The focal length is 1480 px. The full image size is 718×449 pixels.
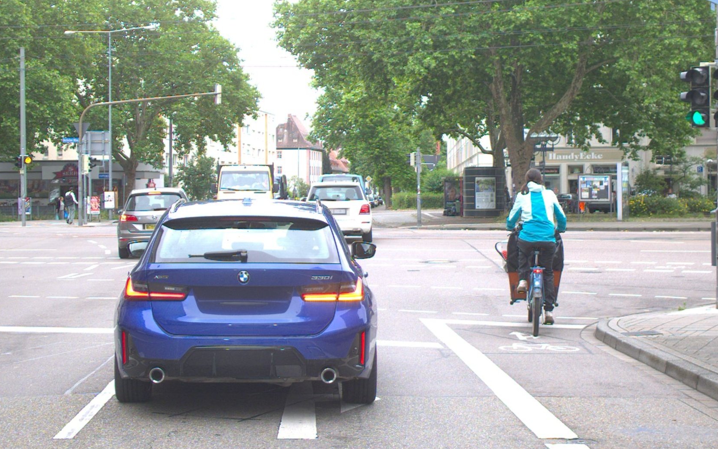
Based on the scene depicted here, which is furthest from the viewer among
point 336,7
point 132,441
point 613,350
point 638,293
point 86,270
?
point 336,7

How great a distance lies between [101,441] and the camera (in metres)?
8.85

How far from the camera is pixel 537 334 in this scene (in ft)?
53.7

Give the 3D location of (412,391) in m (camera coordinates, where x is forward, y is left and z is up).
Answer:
(11.47, -0.42, -1.28)

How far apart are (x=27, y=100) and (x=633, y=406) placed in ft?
235

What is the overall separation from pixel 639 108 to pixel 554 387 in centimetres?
5957

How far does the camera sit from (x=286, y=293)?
9.35 m

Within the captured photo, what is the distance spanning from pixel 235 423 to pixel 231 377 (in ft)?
1.74

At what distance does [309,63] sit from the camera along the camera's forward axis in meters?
63.2

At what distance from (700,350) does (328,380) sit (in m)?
5.21

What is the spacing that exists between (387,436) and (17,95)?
73.1 m

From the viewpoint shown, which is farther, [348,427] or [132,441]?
[348,427]

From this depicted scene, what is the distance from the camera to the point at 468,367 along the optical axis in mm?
13031

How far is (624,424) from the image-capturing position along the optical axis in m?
9.91

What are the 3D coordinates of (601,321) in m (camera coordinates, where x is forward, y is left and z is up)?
(18.38, -3.00, -1.20)

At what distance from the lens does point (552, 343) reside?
15316mm

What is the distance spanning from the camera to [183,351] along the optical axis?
923 cm

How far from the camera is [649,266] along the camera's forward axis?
91.1ft

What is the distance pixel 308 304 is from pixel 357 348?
0.42m

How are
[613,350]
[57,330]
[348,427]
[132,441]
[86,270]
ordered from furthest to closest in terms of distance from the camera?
[86,270] > [57,330] > [613,350] > [348,427] > [132,441]

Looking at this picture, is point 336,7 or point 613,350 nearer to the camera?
point 613,350

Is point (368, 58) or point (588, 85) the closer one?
point (588, 85)

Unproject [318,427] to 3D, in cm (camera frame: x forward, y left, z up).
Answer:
(951, 26, -130)
